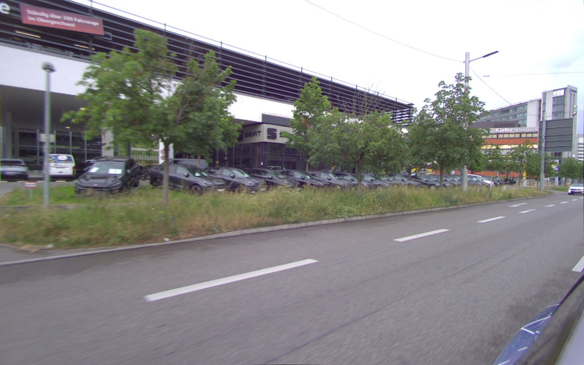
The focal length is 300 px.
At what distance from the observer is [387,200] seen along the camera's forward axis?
1396 cm

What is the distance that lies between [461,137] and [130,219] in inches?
820

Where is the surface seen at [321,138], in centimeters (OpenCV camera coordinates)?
(149, -171, 1335)

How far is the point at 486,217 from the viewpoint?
1284 cm

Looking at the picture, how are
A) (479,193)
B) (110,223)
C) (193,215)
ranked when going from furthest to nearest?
(479,193), (193,215), (110,223)

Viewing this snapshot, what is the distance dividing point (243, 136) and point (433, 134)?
2147 cm

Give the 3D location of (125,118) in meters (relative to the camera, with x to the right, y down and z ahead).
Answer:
(-4.12, -1.47, 7.66)

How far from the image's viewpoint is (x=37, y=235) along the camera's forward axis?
6.71m

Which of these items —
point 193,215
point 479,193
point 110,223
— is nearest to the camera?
point 110,223

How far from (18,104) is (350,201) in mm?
29272

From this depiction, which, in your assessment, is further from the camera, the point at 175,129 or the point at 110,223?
the point at 175,129

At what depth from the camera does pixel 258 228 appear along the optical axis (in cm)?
893

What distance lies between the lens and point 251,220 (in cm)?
917

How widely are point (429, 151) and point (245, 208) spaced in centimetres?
1671

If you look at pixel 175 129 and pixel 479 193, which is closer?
pixel 175 129

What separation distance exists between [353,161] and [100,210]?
1080 centimetres

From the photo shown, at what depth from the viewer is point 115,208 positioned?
7795mm

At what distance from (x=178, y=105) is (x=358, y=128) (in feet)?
28.2

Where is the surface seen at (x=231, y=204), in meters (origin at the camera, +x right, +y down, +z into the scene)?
(-1.77, 0.78, 9.55)

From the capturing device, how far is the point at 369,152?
45.0ft

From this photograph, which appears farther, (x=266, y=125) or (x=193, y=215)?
(x=266, y=125)

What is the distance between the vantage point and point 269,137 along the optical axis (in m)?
32.6

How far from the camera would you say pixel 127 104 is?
8.11 m
